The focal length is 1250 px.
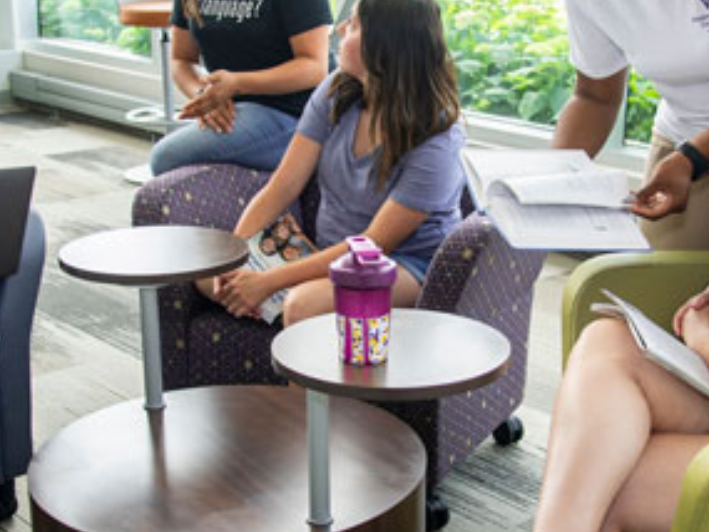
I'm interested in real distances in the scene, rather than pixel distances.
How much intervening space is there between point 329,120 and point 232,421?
81cm

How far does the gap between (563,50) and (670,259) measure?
276 centimetres

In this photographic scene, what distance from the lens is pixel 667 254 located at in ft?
7.47

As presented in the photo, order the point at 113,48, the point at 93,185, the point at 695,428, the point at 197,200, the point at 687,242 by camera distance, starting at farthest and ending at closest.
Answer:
the point at 113,48 → the point at 93,185 → the point at 197,200 → the point at 687,242 → the point at 695,428

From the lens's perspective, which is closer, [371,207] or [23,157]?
[371,207]

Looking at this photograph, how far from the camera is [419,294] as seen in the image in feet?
8.14

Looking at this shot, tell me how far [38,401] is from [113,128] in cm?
351

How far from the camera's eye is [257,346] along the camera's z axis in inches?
107

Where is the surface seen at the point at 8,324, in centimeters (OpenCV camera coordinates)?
(-69, 12, 250)

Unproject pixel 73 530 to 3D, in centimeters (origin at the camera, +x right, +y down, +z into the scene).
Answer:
(-41, 38, 181)

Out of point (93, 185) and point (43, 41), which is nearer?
point (93, 185)

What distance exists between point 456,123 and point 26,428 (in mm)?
1102

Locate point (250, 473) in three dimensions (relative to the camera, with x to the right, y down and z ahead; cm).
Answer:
(-17, 33, 199)

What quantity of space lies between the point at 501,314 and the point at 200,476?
82 cm

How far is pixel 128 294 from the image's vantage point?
412 centimetres

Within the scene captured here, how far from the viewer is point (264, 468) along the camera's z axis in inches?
79.0

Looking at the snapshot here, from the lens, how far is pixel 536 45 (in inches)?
195

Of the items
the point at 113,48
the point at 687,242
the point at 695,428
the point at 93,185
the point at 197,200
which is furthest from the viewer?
the point at 113,48

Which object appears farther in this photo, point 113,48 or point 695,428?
point 113,48

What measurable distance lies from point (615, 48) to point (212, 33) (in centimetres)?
137

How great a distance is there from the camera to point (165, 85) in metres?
5.90

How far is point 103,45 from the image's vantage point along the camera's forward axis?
22.7ft

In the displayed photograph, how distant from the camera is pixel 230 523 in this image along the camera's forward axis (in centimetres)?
181
